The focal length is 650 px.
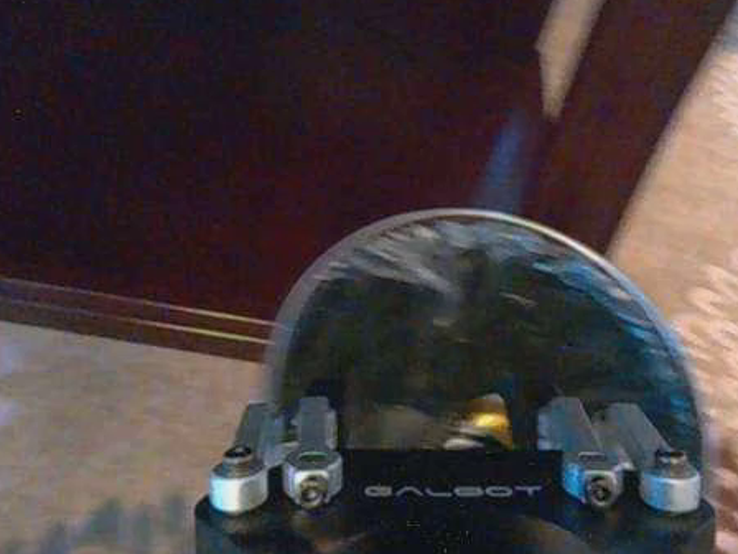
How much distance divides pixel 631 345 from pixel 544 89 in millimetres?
503

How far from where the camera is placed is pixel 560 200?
1.484 feet

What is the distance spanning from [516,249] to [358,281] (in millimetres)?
100

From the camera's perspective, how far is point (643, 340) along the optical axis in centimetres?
37.4

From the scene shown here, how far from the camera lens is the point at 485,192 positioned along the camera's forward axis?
0.683m

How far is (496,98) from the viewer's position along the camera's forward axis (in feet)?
2.519

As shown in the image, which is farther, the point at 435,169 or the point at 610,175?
the point at 435,169

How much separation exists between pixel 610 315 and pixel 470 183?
323 mm

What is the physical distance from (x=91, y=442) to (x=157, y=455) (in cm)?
5.8

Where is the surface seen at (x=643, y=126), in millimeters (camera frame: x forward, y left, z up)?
(406, -179, 99)

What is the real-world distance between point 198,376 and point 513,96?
48.8cm

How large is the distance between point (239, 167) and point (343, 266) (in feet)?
1.064

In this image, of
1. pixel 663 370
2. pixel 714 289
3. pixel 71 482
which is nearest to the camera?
pixel 663 370

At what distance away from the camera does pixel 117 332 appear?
2.010ft

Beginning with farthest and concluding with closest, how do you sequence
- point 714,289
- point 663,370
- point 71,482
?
point 714,289
point 71,482
point 663,370

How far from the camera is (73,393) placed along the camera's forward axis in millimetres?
596

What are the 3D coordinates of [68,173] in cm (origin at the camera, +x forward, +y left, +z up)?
(62.9, 29.0, 10.0)

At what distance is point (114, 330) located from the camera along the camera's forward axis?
61.1 cm

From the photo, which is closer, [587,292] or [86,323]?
[587,292]

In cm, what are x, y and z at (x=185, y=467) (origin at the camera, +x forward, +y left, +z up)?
(57.4, 15.8, -16.4)

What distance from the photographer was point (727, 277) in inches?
30.78

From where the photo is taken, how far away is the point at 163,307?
22.50 inches

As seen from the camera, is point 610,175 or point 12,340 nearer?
point 610,175
